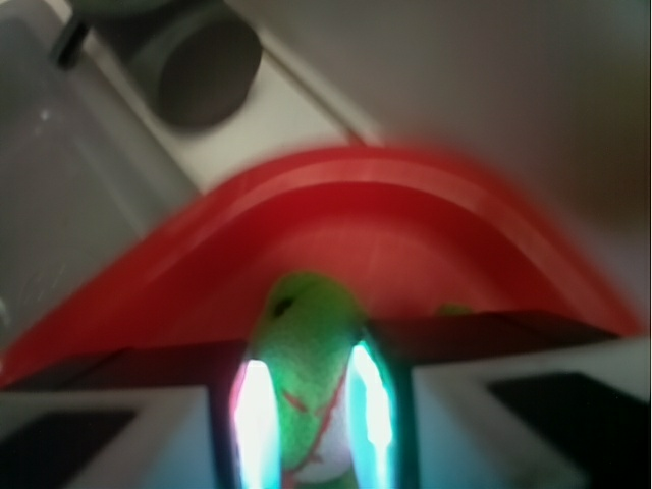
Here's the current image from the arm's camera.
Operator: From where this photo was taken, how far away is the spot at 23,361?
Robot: 72 millimeters.
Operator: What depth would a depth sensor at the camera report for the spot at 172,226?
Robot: 76 millimeters.
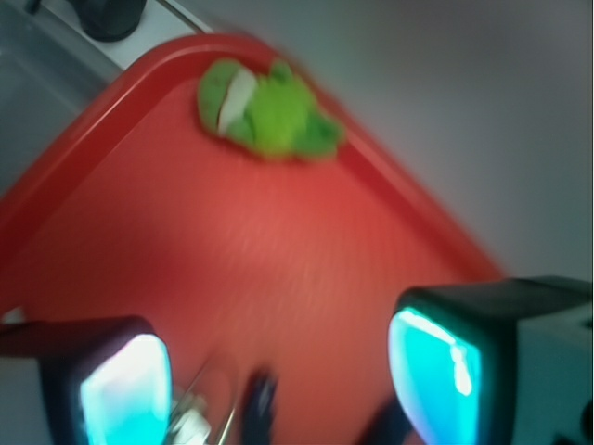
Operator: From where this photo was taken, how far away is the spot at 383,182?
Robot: 170 millimeters.
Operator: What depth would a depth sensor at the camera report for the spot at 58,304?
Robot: 143 millimeters.
